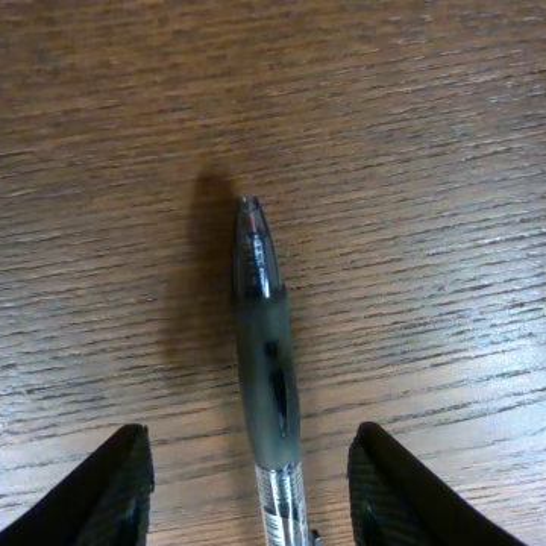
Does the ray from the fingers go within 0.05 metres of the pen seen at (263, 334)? yes
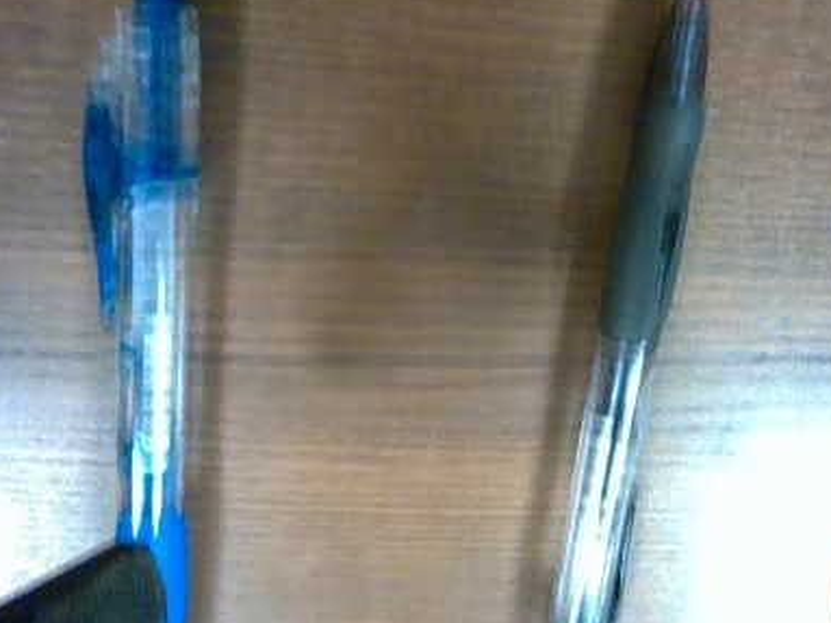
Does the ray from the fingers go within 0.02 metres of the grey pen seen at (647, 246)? no
